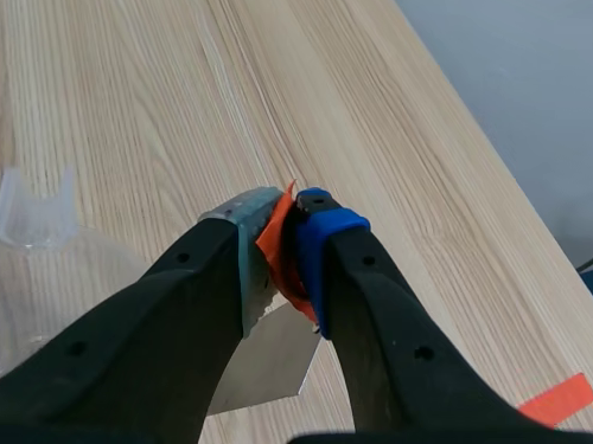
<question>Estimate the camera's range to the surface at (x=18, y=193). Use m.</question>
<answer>0.277 m</answer>
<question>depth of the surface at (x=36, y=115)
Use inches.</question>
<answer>12.0 in</answer>
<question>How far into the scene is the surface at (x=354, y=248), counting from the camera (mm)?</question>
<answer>94 mm</answer>
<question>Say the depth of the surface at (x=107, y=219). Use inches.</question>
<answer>11.2 in</answer>
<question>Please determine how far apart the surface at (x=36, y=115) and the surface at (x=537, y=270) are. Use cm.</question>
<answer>38.2 cm</answer>
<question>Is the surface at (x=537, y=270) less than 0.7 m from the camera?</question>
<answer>yes</answer>
